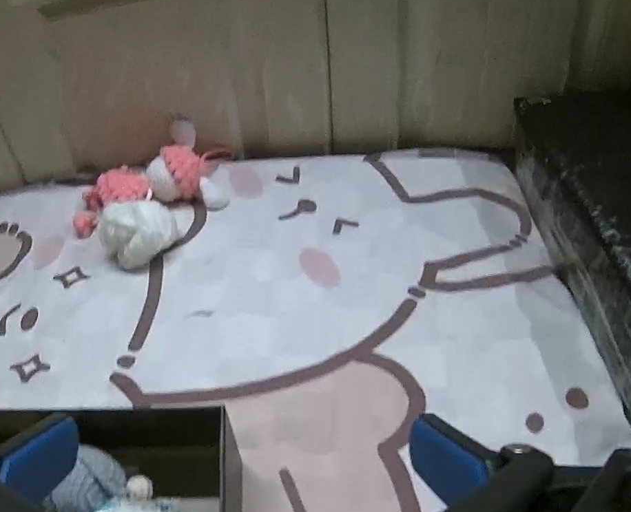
estimated depth of the point at (200, 327) = 374 millimeters
distance from the point at (155, 168) to the point at (200, 327) = 171 millimeters
the point at (155, 168) vs the point at (269, 451) farther = the point at (155, 168)
the point at (125, 208) range from camera = 402 millimeters
estimated depth of the point at (74, 51) = 417 millimeters
